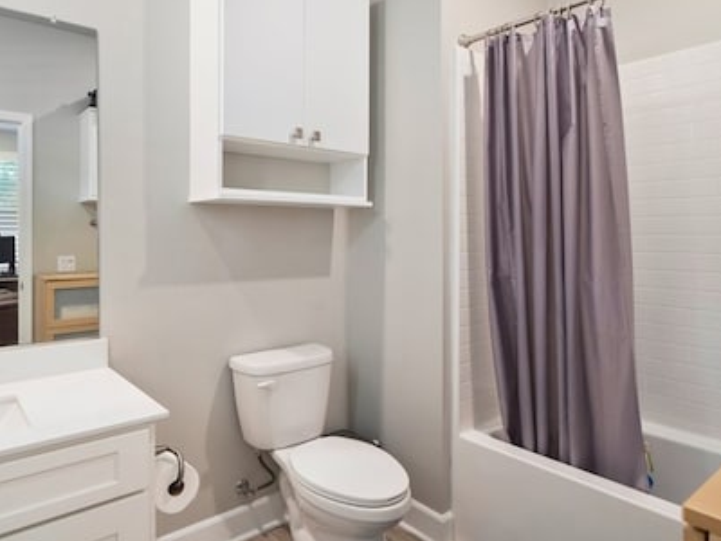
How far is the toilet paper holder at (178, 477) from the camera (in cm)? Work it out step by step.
Endpoints: (162, 445), (178, 495)
Actual span ≈ 16.8 cm
Span in pixels = √((178 − 162)² + (495 − 445)²) = 52 px
Focal length ≈ 500 px
Distance from the camera = focal length × actual span / span in pixels = 500 × 16.8 / 52 = 161.5 cm
